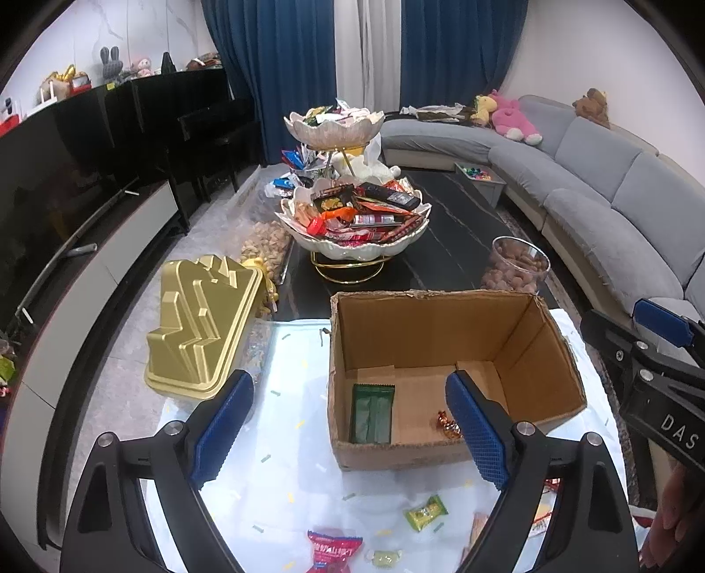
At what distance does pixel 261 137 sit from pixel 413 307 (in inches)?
98.84

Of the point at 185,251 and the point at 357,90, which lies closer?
the point at 185,251

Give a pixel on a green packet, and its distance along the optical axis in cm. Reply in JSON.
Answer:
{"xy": [373, 412], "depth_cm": 30.7}

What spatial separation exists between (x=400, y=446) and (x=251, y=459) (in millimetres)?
220

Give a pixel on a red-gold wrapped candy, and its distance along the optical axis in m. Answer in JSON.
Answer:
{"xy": [446, 424], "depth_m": 0.293}

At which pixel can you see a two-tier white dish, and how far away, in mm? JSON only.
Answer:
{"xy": [353, 249], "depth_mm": 401}

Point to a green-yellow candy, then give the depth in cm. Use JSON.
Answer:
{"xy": [424, 511], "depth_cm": 22.3}

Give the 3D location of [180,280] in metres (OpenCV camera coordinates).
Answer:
(-0.179, -0.021, 0.247)

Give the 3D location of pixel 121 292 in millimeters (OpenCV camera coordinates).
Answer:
(-1056, -33, 925)

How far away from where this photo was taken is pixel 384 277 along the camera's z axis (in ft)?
1.664

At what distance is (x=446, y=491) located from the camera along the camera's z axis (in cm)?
24.6

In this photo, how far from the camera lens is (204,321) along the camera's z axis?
0.872ft

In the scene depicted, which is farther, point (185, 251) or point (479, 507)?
point (185, 251)

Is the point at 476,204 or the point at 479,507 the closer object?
the point at 479,507

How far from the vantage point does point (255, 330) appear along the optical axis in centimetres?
34.4

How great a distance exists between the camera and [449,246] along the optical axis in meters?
0.575

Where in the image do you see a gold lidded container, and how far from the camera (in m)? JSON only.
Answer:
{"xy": [198, 334], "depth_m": 0.260}

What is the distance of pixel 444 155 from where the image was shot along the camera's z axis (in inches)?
60.92

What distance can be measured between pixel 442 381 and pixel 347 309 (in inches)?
6.98

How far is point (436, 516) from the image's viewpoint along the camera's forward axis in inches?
8.71

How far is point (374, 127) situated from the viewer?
1.371 feet

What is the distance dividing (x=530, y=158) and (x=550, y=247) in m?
0.587

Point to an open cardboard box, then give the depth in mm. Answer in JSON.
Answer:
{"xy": [542, 352], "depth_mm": 244}
